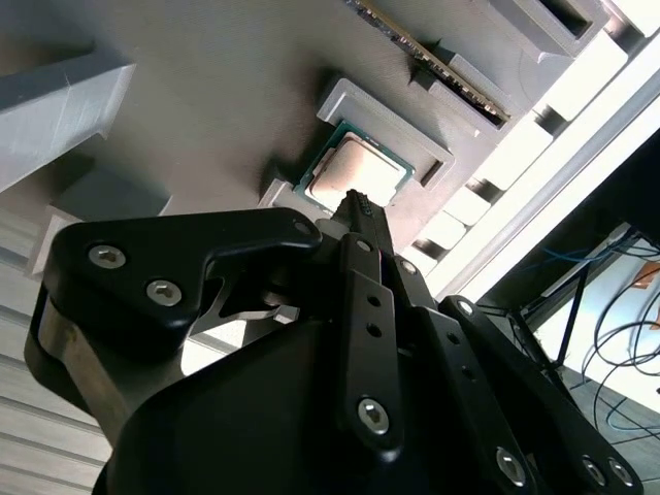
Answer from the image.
In this image, the depth of the long memory stick at (446, 74) is roughly fourteen centimetres.
From where the picture was taken, the cpu at (355, 170) is about seventeen centimetres away.
In this image, the depth of the spot at (304, 122) is roughly seventeen centimetres.
From the lens, the spot at (46, 145) is about thirteen centimetres away.
The spot at (381, 322) has a depth from the camera of nine centimetres.
Looking at the spot at (408, 249) and the spot at (365, 335), the camera sits closer to the spot at (365, 335).
In camera coordinates, the spot at (459, 239) has a depth of twenty-one centimetres.
